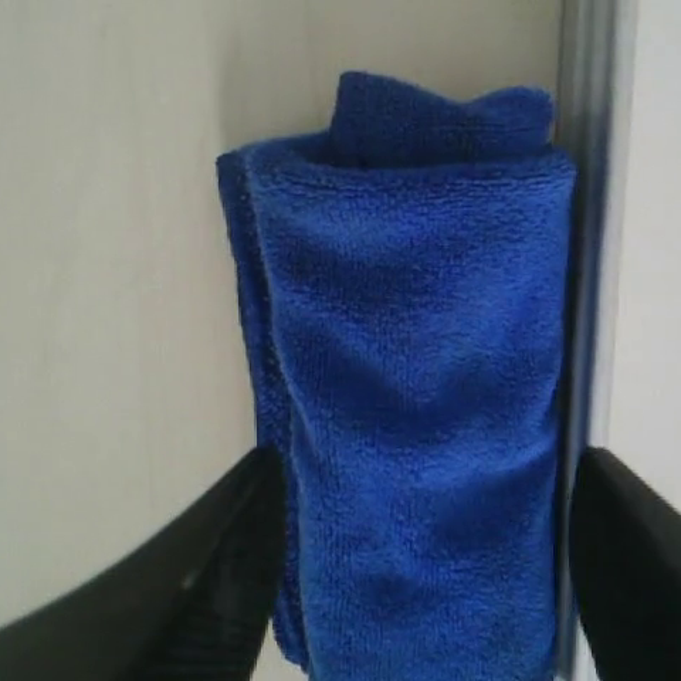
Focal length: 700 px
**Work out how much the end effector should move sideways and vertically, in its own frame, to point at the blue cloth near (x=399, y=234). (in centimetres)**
0.6 centimetres left, 3.8 centimetres up

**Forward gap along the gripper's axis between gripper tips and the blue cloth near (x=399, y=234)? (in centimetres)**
~3.2 centimetres

